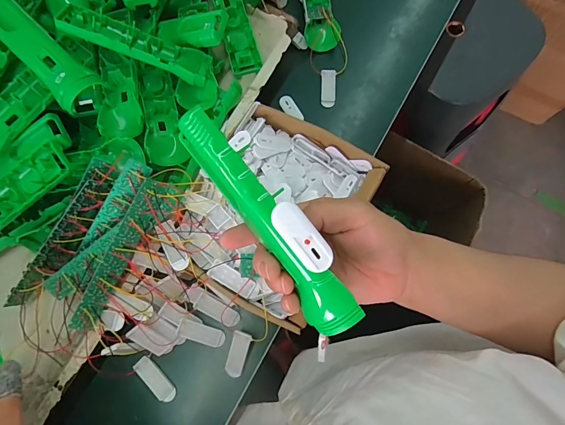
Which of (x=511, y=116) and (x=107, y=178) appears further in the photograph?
(x=511, y=116)

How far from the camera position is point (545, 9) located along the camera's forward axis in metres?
0.821

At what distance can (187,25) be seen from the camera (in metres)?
0.428

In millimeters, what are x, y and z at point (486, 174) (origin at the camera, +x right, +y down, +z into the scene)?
(665, -124, 1180)

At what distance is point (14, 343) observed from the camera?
0.412 metres

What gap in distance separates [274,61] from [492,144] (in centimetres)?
96.4

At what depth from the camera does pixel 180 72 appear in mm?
402

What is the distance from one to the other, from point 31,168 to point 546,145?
141.3cm

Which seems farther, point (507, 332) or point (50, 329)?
point (50, 329)

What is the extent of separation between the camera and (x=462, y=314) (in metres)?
0.271

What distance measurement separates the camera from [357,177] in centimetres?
43.8

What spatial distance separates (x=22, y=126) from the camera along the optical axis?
38.2cm

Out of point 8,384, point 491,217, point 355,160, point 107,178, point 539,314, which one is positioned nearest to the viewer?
point 539,314

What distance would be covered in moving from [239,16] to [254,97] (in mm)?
114

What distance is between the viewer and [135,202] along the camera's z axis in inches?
14.75

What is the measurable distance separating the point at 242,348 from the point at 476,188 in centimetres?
57.1

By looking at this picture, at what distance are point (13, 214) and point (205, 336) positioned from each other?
0.246 m

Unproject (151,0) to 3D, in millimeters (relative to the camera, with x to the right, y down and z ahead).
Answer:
(-154, -248, 423)

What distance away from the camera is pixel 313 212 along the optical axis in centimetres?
24.3

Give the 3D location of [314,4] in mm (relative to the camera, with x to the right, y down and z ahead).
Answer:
(45, -292, 509)

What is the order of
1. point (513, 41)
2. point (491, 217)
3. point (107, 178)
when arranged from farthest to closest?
1. point (491, 217)
2. point (513, 41)
3. point (107, 178)

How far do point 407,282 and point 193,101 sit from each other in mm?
318

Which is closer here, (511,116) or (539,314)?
(539,314)
